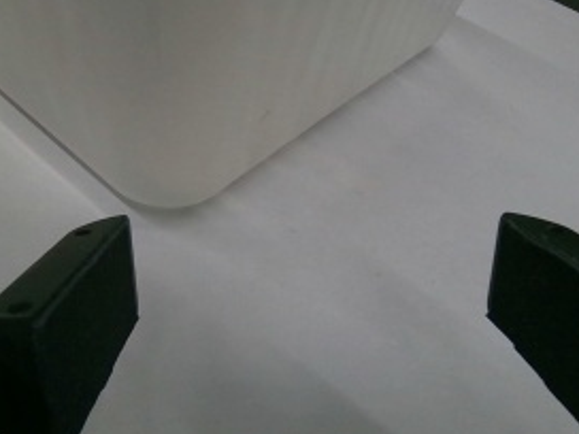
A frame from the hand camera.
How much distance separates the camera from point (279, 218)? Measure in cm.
I'd say 16.2 centimeters.
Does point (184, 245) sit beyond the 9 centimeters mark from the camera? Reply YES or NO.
YES
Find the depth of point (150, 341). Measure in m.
Estimated at 0.124 meters.
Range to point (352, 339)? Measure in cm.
Roughly 13.9 centimeters.
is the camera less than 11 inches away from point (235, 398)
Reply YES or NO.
YES
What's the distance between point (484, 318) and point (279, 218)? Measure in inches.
Around 3.0 inches, point to point.
